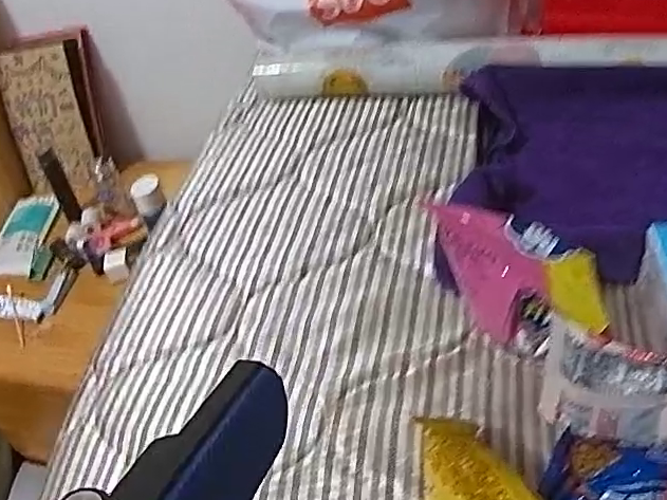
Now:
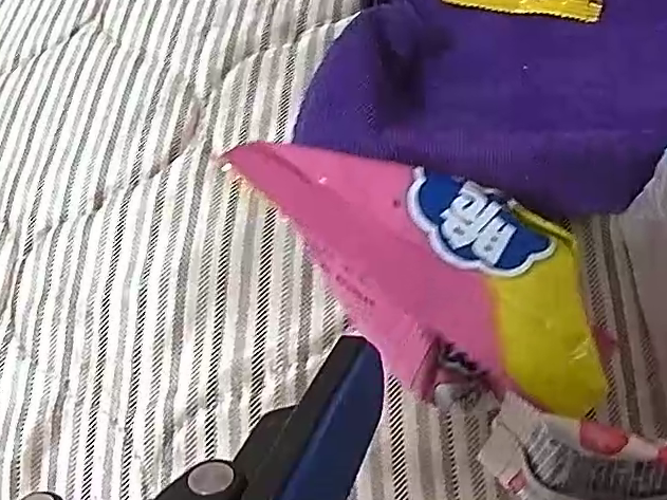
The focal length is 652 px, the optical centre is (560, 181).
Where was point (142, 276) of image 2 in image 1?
[332, 313]
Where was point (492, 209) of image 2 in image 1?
[547, 232]
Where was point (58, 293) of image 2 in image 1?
[272, 320]
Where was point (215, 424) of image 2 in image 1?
[374, 388]
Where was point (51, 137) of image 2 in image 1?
[267, 237]
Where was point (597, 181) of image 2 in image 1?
[614, 257]
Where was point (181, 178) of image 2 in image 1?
[360, 263]
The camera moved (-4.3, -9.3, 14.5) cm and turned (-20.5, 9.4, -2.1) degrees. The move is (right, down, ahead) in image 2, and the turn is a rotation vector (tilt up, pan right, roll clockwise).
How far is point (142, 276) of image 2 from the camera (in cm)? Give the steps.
Same point in image 1: (332, 313)
Lens distortion: too large to triangulate
Estimated depth ≈ 20.2 cm
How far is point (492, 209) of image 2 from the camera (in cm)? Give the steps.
Same point in image 1: (547, 232)
Lens distortion: small
Corrected for the turn = (547, 232) rotated by (20.5, -9.4, 2.1) degrees = (437, -11)
Parallax in y = -11 - 209 = -220 px
Pixels from centre = -11 - 181 = -192 px
Depth = (focal length · move down - pixels from centre · move ahead) / parallax = (652 · (-9.3) - (-192) · 14.5) / (-220) = (-6063.6 - (-2784)) / (-220) = -3279.6 / (-220) = 14.9 cm
